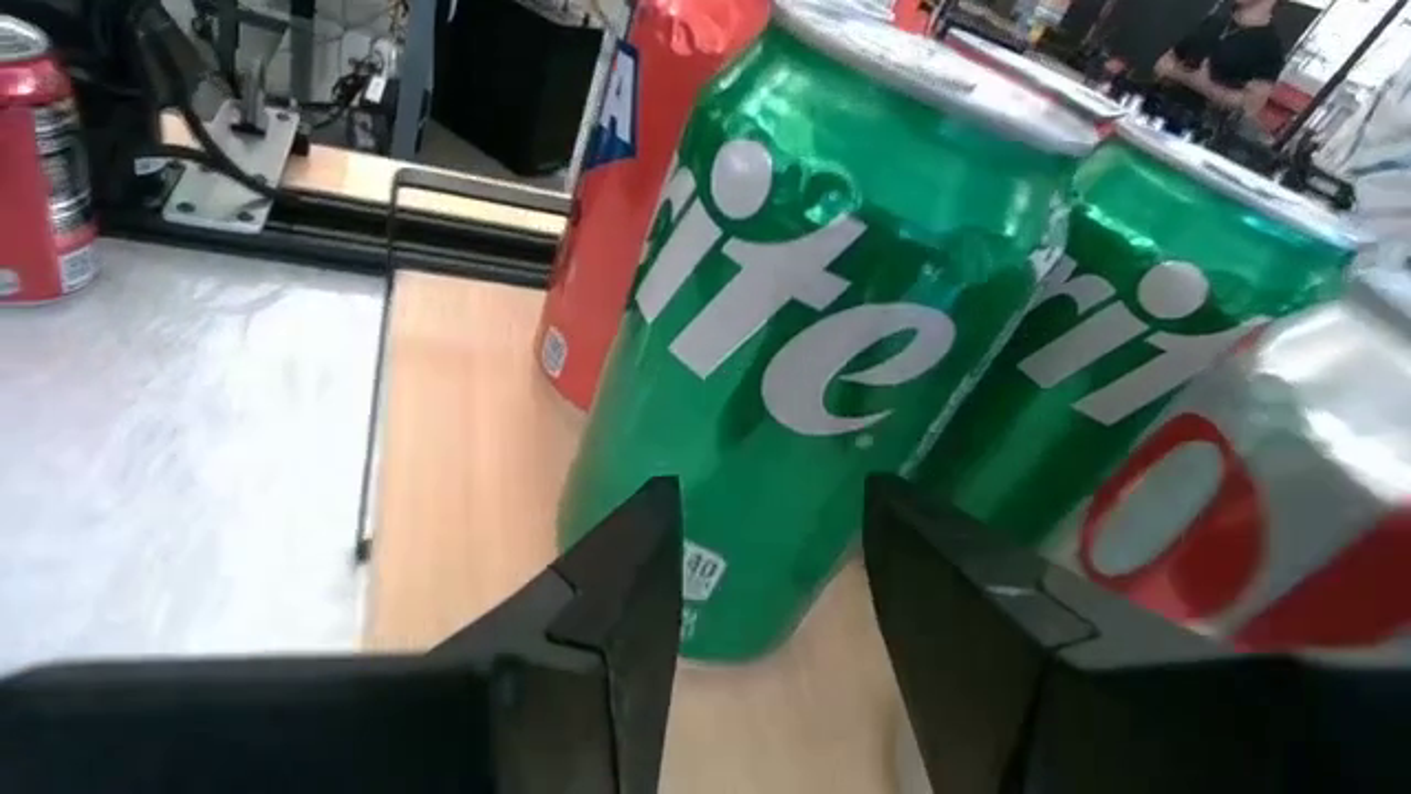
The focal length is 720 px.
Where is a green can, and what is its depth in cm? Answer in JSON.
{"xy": [854, 239], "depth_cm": 9.5}
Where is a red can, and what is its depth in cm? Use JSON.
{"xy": [688, 34], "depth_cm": 14.5}
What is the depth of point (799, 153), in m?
0.094
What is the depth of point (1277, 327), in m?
0.122
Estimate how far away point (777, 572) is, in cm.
13.4
